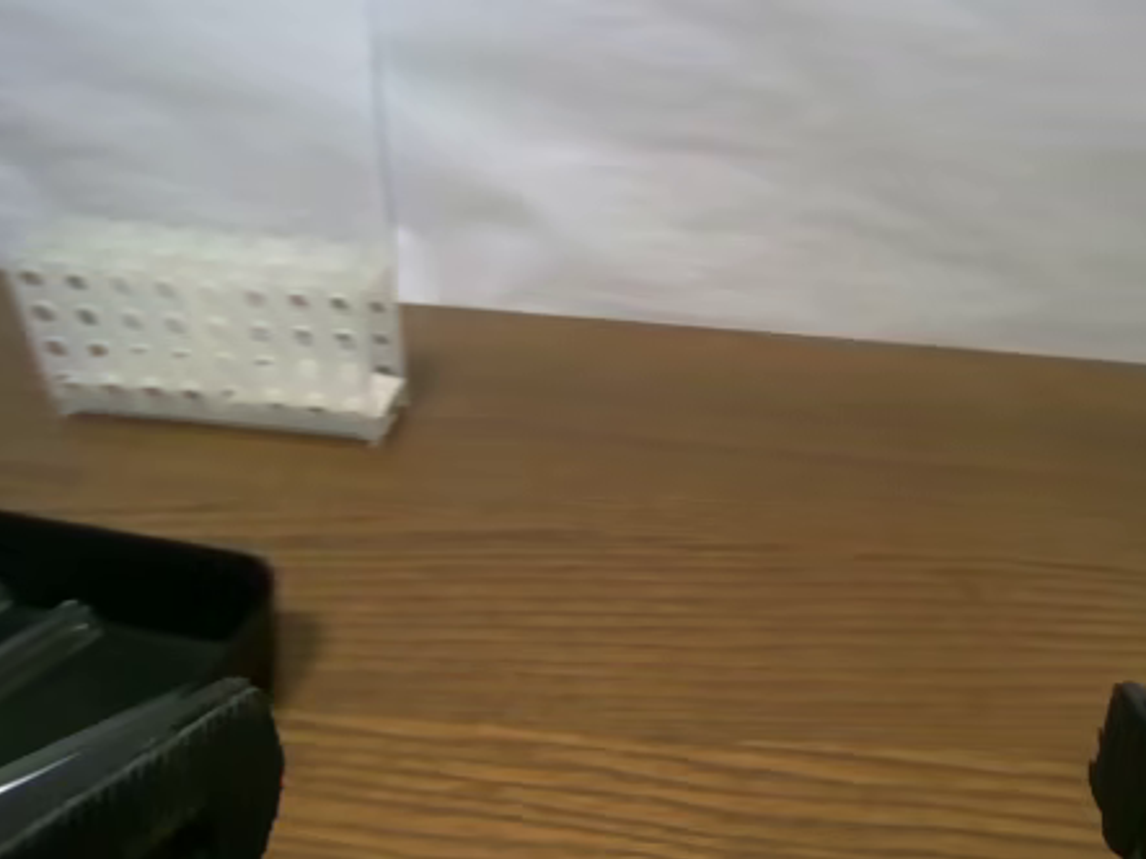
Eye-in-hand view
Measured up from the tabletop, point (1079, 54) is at 8 inches.
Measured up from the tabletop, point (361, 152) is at 4 inches.
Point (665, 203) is 4 inches above the tabletop.
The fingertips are 7 inches off the tabletop.
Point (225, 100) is 5 inches above the tabletop.
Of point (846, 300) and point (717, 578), point (846, 300) is higher.
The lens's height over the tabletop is 10 inches.
